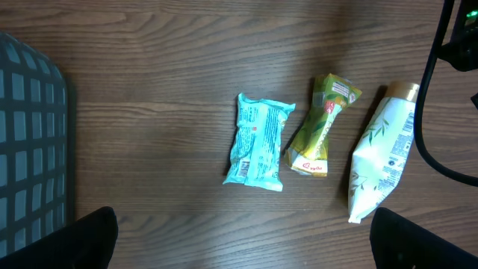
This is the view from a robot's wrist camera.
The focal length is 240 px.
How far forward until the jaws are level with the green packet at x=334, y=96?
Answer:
21.5cm
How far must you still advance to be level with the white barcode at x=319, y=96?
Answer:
22.8cm
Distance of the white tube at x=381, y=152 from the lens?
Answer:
33.3cm
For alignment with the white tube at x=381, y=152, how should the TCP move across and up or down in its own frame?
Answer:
19.6cm right, 9.6cm down
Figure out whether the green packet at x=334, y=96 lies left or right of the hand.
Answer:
right
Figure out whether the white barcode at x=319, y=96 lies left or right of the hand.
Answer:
right
